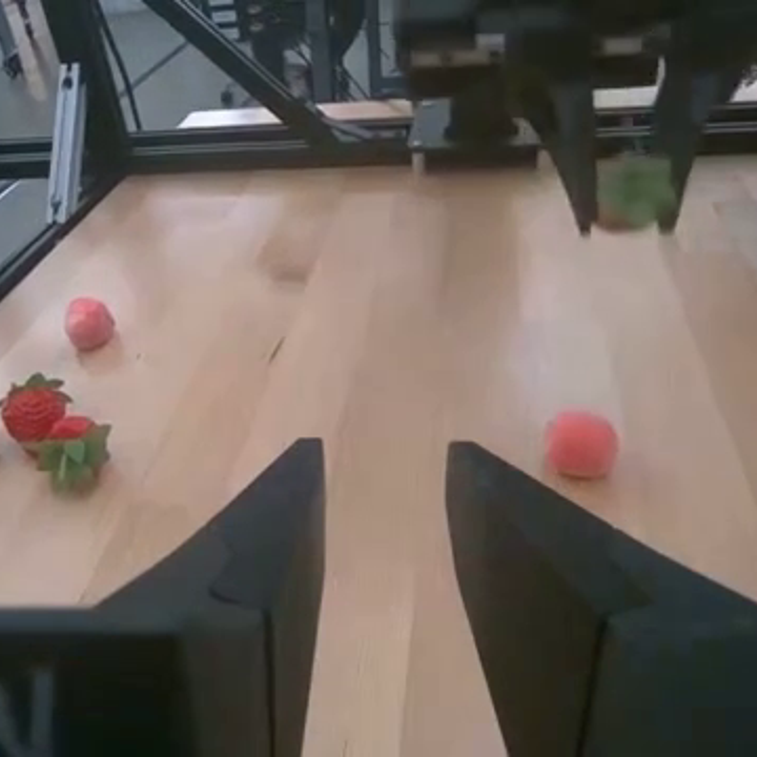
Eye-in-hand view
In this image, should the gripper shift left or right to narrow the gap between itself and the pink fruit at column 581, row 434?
right
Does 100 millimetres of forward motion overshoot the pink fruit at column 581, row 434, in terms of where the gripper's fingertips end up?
no
